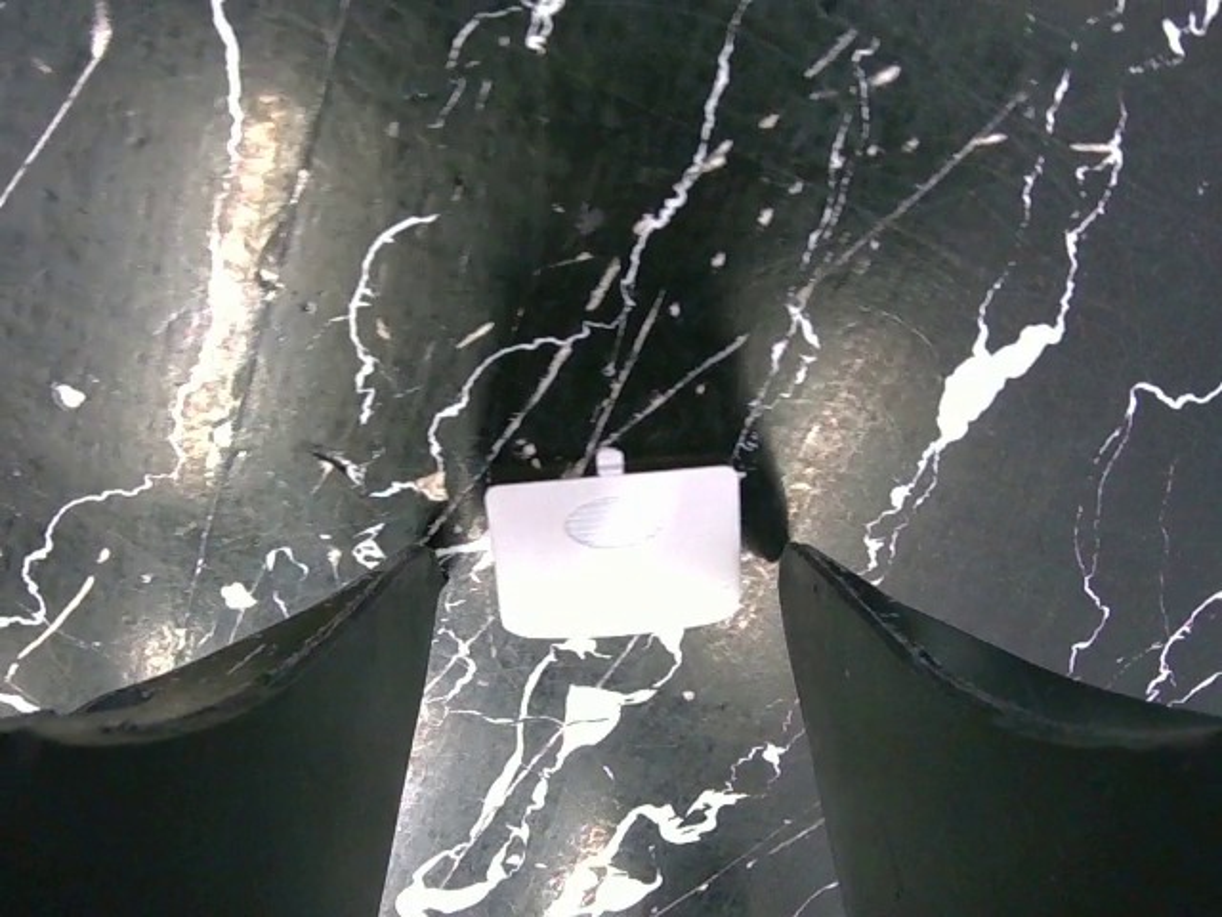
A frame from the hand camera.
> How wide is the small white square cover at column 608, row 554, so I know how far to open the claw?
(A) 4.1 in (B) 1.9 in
(B)
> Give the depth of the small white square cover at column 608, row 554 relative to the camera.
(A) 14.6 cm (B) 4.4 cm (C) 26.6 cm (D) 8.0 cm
(A)
